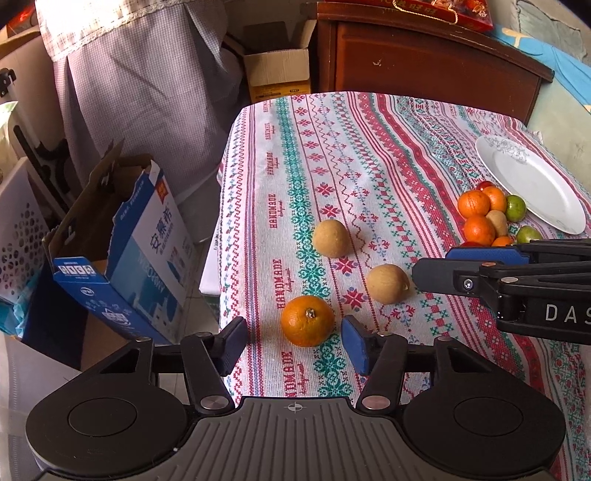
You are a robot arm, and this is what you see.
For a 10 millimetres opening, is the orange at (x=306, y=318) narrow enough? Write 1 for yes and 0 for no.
0

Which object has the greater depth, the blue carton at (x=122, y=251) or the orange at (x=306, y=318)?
The blue carton.

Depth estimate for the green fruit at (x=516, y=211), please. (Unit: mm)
Around 216 millimetres.

